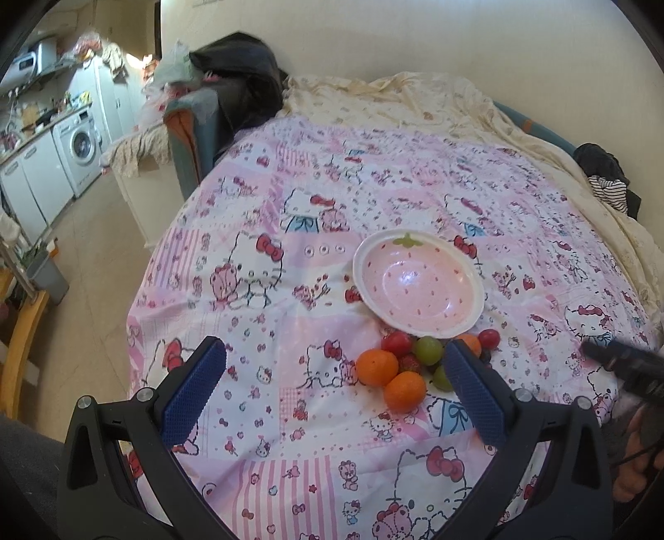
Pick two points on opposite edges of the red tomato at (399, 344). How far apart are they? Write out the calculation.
Physical size ≈ 3.3 cm
Endpoints: (384, 336), (410, 351)
Size in the image = √((410 - 384)² + (351 - 336)²) = 30 px
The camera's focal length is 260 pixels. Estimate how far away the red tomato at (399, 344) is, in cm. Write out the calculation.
Depth = focal length × physical size / size in the image = 260 × 3.3 / 30 = 28.6 cm
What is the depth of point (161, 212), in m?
0.744
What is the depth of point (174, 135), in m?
0.395
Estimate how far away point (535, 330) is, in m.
0.282
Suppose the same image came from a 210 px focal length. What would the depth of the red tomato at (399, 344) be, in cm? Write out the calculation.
Depth = focal length × physical size / size in the image = 210 × 3.3 / 30 = 23.1 cm
